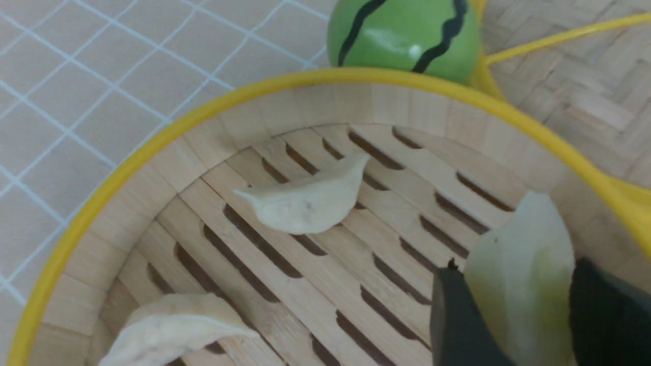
between the surface at column 19, row 46 and the pale-green dumpling at column 519, row 254 which is further from camera
Answer: surface at column 19, row 46
Report the depth value at the surface at column 138, row 280. (Unit: cm) Number only.
Answer: 20.4
What's the camera depth reading for the surface at column 24, row 122? (Unit: cm) Number only.
Answer: 30.0
Depth estimate for the surface at column 475, row 79, please. (Unit: cm) Number only.
Answer: 22.6
please estimate depth for the surface at column 101, row 37
(Unit: cm) Number only.
Answer: 33.0
nearer the camera? the surface at column 168, row 147 or the surface at column 184, row 62
Answer: surface at column 168, row 147
